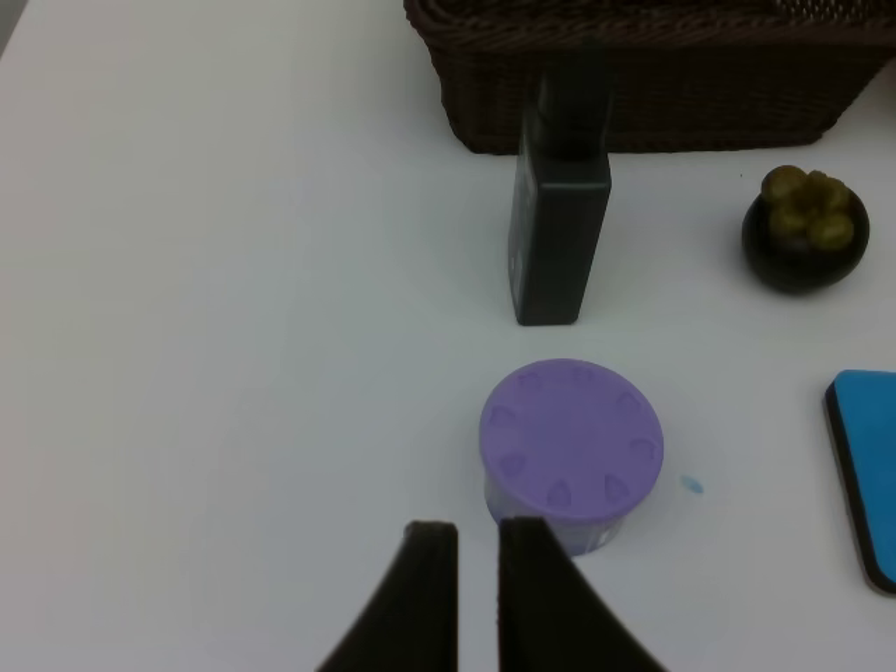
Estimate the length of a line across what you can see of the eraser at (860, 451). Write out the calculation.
True size ~ 9.3 cm
Edges: (860, 370), (860, 557)
Size in the image = 557 - 370 = 187 px
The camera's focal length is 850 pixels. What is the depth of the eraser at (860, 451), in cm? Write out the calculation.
Distance from the camera = focal length * true size / size in the image = 850 * 9.3 / 187 = 42.3 cm
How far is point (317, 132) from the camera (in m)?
0.535
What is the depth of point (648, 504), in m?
0.391
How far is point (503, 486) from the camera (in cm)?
34.0
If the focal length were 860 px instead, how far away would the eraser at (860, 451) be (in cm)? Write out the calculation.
Distance from the camera = focal length * true size / size in the image = 860 * 9.3 / 187 = 42.8 cm
